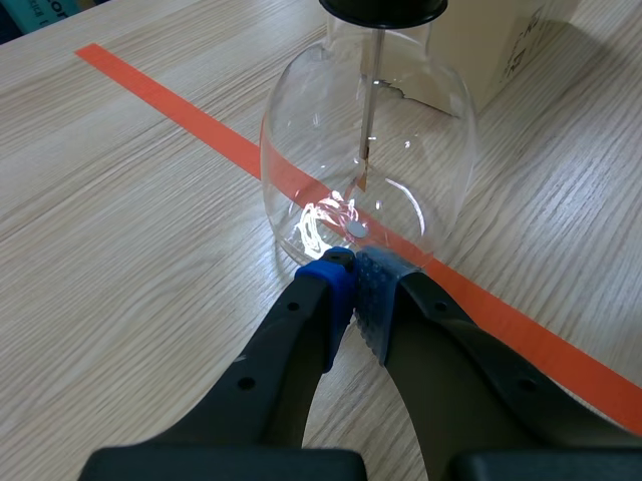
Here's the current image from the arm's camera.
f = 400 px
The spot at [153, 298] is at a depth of 194 mm.
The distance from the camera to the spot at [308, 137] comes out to 147 mm.
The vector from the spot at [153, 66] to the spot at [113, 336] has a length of 229 mm.
